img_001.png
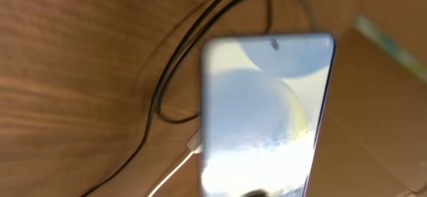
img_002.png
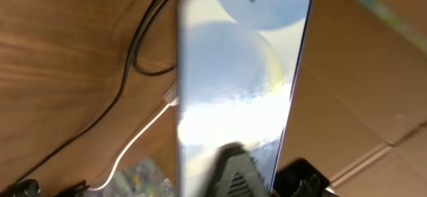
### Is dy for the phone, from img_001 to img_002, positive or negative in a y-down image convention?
negative

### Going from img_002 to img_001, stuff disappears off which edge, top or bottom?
bottom

